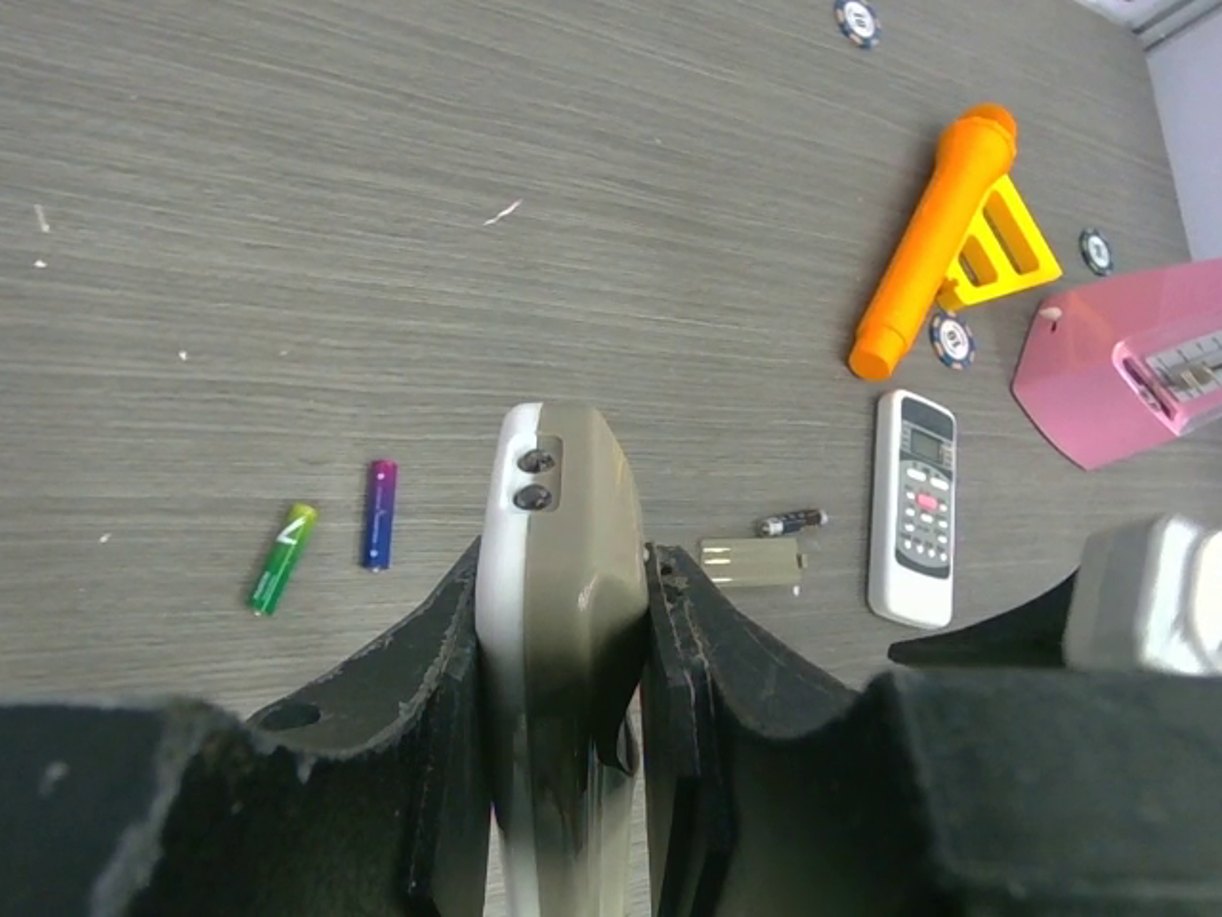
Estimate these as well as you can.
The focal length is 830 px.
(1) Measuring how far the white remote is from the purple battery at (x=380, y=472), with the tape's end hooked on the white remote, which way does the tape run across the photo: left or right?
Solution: left
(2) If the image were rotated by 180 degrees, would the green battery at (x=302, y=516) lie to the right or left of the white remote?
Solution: right
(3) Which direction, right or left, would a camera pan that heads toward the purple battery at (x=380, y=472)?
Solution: left
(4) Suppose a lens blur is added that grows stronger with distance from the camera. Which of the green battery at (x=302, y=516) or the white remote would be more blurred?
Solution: the white remote
